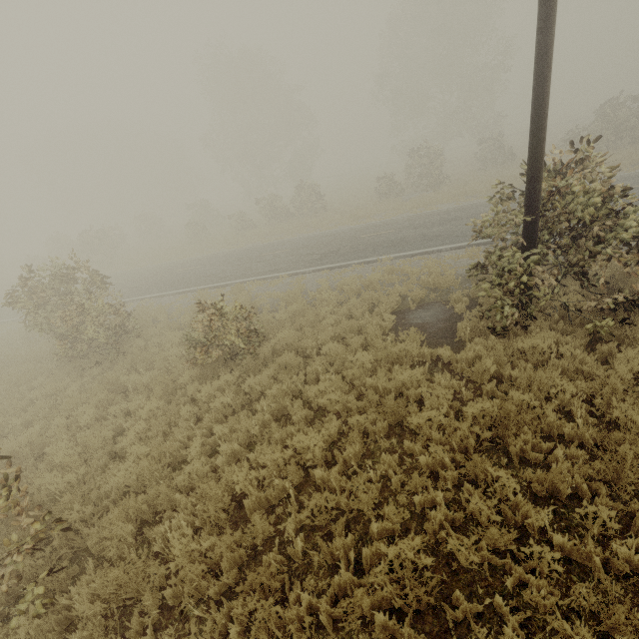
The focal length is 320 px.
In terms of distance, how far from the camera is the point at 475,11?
28859 millimetres

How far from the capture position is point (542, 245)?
6.78 meters

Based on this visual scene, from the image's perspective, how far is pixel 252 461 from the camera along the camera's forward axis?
581 cm

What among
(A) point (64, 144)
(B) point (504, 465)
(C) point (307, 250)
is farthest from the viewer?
(A) point (64, 144)

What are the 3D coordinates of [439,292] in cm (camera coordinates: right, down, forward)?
(379, -86, 1005)

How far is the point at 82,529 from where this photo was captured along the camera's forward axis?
16.6 ft

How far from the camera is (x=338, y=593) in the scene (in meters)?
3.86

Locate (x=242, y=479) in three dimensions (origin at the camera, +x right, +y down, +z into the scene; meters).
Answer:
(-1.23, 2.54, 5.06)

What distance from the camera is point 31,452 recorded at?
7473 millimetres

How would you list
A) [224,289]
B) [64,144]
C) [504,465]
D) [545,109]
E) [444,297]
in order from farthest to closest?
[64,144], [224,289], [444,297], [545,109], [504,465]

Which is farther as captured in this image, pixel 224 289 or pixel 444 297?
pixel 224 289

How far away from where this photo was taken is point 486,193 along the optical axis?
20406 millimetres

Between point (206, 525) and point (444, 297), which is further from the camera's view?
point (444, 297)

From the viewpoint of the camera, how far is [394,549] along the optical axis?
3.92m

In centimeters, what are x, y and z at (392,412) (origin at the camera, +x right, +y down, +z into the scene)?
(135, 172, 588)

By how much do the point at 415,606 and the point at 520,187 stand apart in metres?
23.0

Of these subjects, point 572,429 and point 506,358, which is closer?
point 572,429
